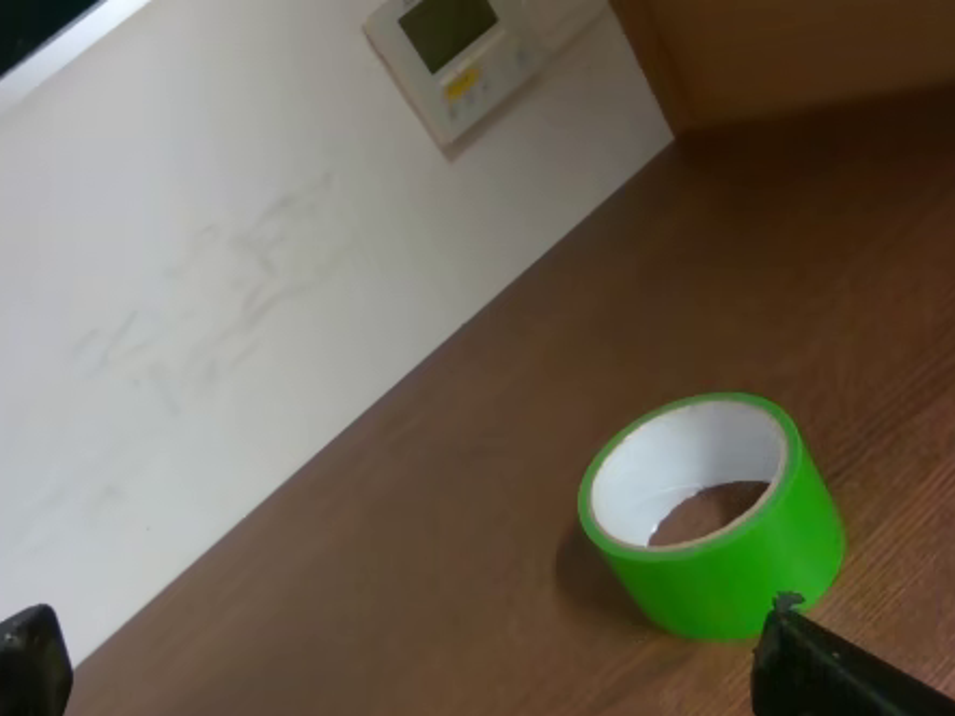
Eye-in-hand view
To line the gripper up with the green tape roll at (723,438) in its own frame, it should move 13.5 cm to the right and 7.6 cm down.
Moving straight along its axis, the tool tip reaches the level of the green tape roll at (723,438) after 19.7 cm.
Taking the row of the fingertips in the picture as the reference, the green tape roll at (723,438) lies above it.
